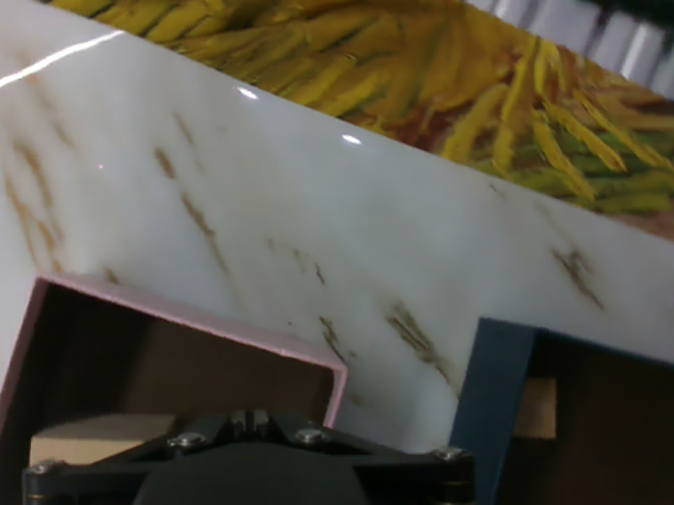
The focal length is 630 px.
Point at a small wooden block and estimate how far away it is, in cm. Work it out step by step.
Position in the image: (535, 420)
Edges: (534, 438), (537, 378)
Size in the image = sqrt((537 - 534)**2 + (438 - 378)**2) = 60 px
True size ~ 3.0 cm
Depth = focal length * true size / size in the image = 630 * 3.0 / 60 = 31.5 cm
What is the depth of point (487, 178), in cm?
35.3
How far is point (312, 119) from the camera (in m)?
0.355
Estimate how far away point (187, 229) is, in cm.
35.1
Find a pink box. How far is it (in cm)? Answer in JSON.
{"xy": [124, 352], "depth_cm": 34.4}
